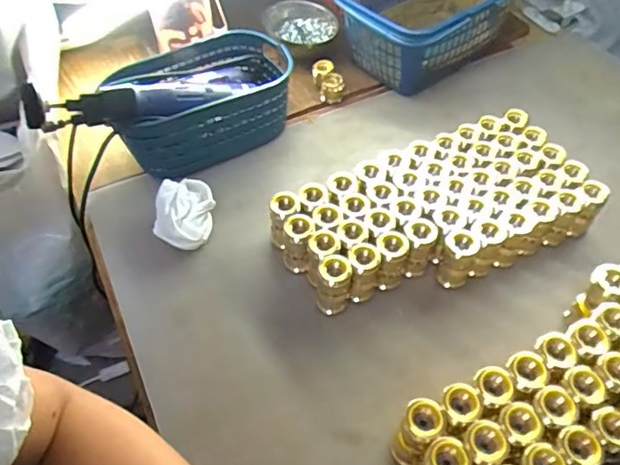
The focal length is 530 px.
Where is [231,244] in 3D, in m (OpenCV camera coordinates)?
(-0.088, 0.013, 0.596)

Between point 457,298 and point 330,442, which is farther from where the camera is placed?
point 457,298

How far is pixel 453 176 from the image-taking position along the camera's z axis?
0.58 meters

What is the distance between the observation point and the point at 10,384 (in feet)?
0.96

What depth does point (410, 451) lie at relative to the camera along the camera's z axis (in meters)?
0.43

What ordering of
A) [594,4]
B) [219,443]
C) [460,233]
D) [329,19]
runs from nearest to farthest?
[219,443] → [460,233] → [329,19] → [594,4]

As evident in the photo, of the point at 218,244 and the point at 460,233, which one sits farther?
the point at 218,244

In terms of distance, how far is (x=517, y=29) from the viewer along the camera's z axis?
0.83 m

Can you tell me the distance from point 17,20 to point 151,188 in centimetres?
33.8

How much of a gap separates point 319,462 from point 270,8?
24.18 inches

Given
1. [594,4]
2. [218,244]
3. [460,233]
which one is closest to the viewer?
[460,233]

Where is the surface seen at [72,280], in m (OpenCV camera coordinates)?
(-0.332, 0.067, 0.747)

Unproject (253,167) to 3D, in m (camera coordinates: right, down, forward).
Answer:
(-0.071, -0.082, 0.667)

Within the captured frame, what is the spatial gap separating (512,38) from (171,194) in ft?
1.92

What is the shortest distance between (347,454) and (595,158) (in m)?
0.48

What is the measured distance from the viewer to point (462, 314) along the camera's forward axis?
1.778ft

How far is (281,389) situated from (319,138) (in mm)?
341

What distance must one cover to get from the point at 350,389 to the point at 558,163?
34.1cm

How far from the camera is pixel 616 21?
1.09m

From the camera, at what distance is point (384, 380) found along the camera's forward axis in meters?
0.49

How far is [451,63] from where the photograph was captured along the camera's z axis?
0.72m

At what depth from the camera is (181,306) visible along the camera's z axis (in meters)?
0.55

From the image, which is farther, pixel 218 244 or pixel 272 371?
pixel 218 244
